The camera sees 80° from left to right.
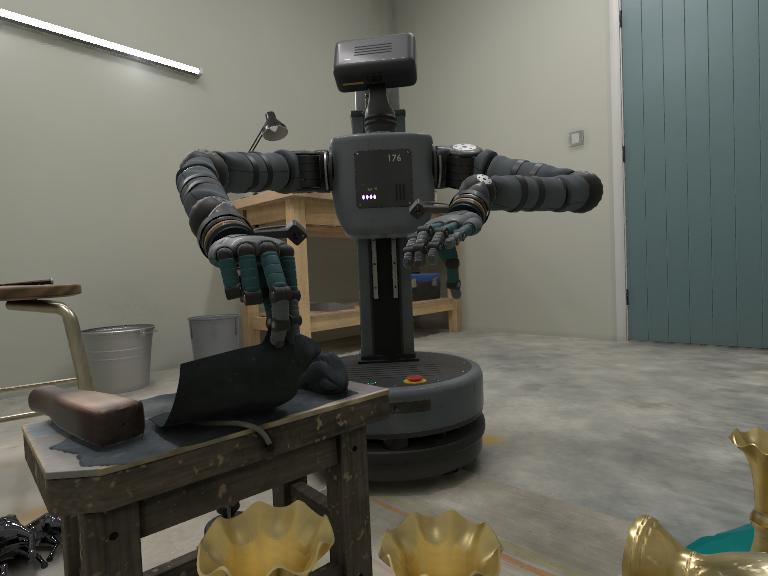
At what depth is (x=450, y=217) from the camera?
0.639 metres

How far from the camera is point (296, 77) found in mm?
2938

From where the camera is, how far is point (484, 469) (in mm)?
1025

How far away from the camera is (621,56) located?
2531 millimetres

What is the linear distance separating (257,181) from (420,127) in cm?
286.7

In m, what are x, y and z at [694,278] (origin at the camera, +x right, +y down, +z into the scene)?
(1.606, -0.049, 2.360)

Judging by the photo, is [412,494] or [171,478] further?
[412,494]

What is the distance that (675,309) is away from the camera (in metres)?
2.425

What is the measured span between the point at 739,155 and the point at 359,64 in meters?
2.172

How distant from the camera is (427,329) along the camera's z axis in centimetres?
345.7

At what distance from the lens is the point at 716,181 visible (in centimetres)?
227.5

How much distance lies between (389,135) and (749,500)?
994 mm

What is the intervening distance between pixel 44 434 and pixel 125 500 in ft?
0.487

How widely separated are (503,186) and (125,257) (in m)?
2.033

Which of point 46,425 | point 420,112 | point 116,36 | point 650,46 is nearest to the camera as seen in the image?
point 46,425

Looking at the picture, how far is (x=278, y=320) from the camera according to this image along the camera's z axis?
435 mm

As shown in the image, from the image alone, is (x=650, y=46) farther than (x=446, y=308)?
No

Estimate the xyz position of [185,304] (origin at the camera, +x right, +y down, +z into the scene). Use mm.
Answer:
(-1046, 87, 2405)

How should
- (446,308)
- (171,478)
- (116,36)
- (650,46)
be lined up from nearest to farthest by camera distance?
1. (171,478)
2. (116,36)
3. (650,46)
4. (446,308)

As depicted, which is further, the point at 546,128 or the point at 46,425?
the point at 546,128

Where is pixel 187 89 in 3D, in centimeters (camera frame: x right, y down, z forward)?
(-104.2, -105.3, 242.0)

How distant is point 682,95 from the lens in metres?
2.351

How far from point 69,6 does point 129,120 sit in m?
0.506
